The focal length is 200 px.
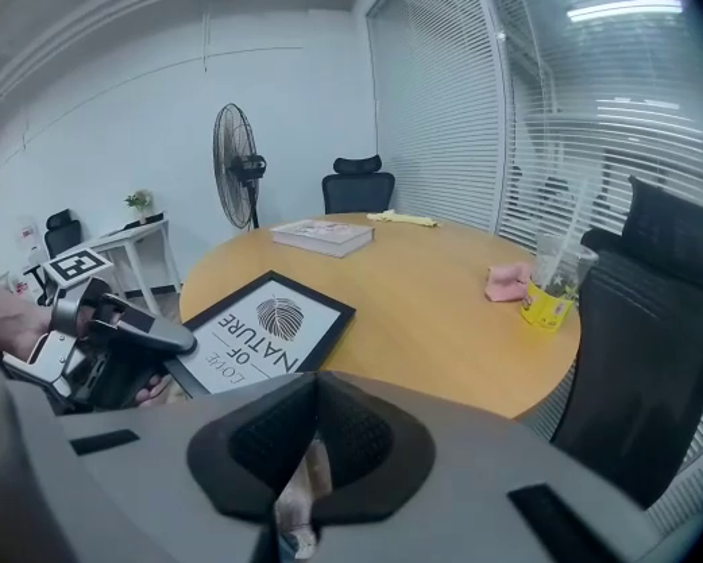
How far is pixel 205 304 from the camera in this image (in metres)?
0.292

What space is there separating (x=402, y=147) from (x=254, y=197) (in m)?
1.039

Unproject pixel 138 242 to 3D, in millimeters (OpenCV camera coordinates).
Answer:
(-1989, -351, 1282)

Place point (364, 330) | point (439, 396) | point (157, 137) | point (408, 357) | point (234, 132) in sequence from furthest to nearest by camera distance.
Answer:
point (157, 137) > point (234, 132) > point (364, 330) > point (408, 357) > point (439, 396)

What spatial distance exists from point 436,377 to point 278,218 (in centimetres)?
172.9

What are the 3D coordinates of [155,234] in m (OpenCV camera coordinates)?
(-1.773, -0.420, 1.329)

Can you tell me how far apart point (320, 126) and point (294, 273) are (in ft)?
5.217

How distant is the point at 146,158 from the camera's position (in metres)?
1.047

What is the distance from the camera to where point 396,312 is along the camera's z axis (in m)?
0.296

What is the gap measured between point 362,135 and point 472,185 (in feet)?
3.595

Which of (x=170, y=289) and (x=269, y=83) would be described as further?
(x=170, y=289)

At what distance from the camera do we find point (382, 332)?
25.8 cm

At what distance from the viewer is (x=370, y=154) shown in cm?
152.3

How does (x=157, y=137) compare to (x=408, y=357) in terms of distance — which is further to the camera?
(x=157, y=137)

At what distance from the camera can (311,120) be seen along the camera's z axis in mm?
1352

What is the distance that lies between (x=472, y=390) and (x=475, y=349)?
6.3 cm

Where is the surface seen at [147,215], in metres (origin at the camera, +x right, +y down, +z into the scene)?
(-1.772, -0.573, 1.209)

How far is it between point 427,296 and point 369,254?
0.200 metres

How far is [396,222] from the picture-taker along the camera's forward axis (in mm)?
824

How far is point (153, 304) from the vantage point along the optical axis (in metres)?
1.127

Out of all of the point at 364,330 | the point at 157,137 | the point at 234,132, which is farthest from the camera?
the point at 157,137

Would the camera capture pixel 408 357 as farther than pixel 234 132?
No

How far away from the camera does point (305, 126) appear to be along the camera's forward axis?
136.3cm
